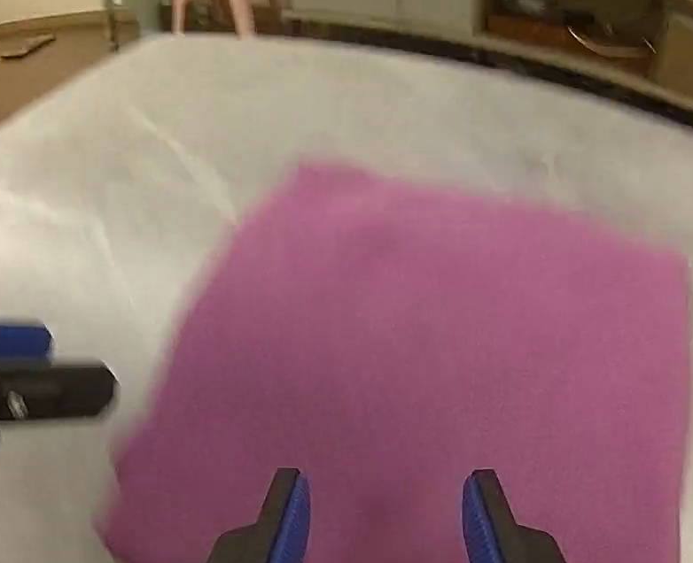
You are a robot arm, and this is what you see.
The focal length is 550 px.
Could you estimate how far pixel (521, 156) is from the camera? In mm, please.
around 353 mm
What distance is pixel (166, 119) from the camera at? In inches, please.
around 16.3 in
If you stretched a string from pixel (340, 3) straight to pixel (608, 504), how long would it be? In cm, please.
around 152.5 cm
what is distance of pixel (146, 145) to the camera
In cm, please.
around 38.4 cm
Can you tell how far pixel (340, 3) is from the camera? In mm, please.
around 1403 mm
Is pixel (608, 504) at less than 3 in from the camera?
no
